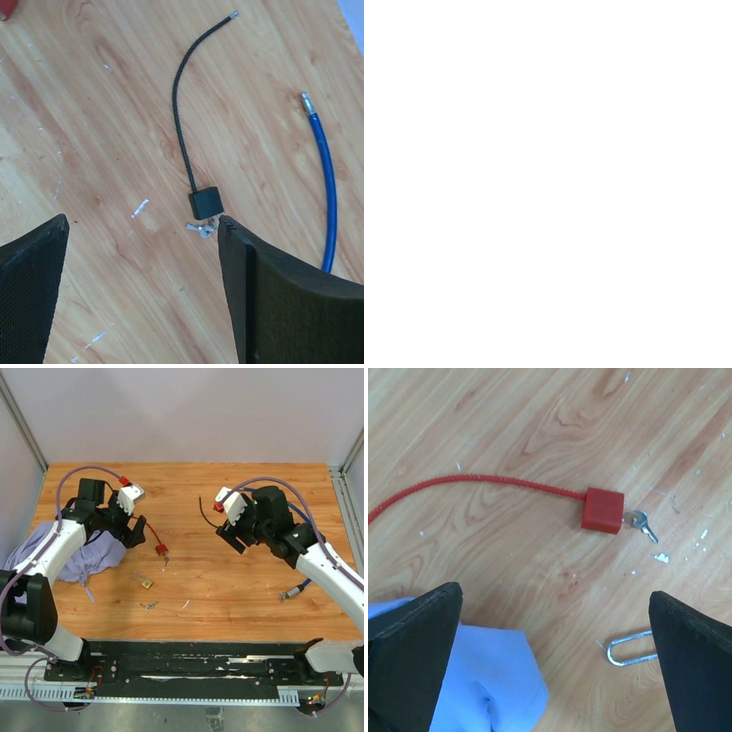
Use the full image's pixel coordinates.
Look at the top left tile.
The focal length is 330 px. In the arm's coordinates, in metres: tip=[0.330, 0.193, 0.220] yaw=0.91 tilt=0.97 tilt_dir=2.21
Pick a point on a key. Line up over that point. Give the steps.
Key: at (202, 227)
Spot straight below the gripper: (81, 208)
Gap right in the picture ≈ 0.140 m
Gap up in the picture ≈ -0.024 m
Picture right, in the arm's axes = (cos(yaw), sin(yaw)) = (cos(0.91), sin(0.91)) = (0.614, 0.790)
Picture up, in the arm's axes = (-sin(yaw), cos(yaw)) = (-0.790, 0.614)
Move = gap right * picture right + gap up * picture up = 0.140 * (0.614, 0.790) + (-0.024) * (-0.790, 0.614) = (0.105, 0.096) m
New position = tip + move = (0.330, 0.193) + (0.105, 0.096) = (0.435, 0.289) m
Length of the move = sqrt(0.105^2 + 0.096^2) = 0.142 m
Lined up before moving (within 0.02 m)? 0.142 >= 0.02, so no
